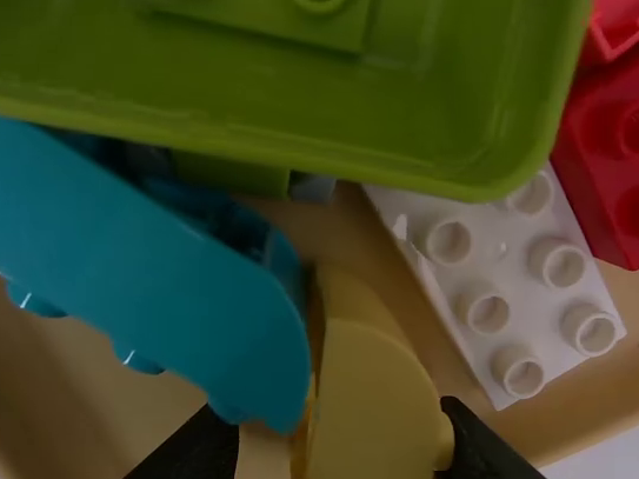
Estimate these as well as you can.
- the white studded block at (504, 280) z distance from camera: 9 centimetres
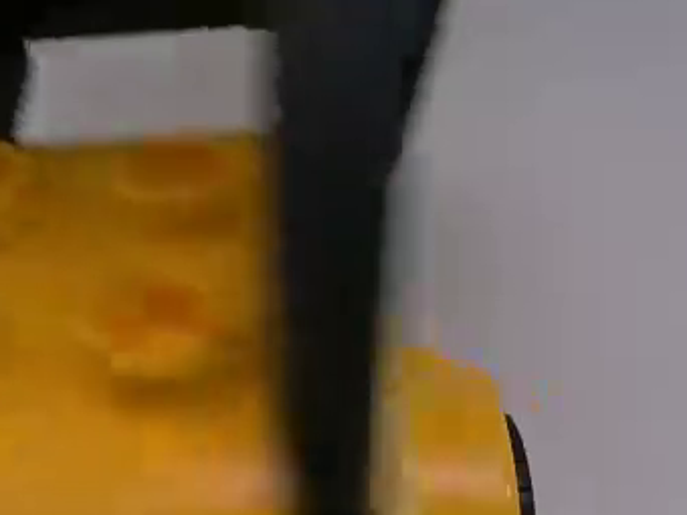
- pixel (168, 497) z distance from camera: 5 centimetres
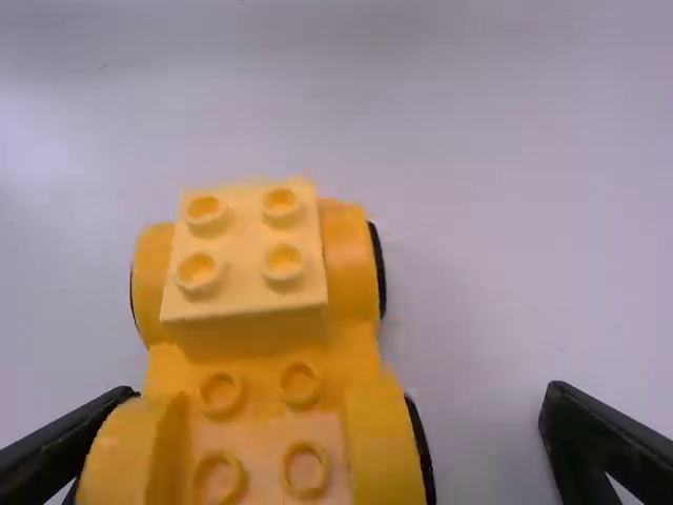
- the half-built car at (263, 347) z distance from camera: 9 centimetres
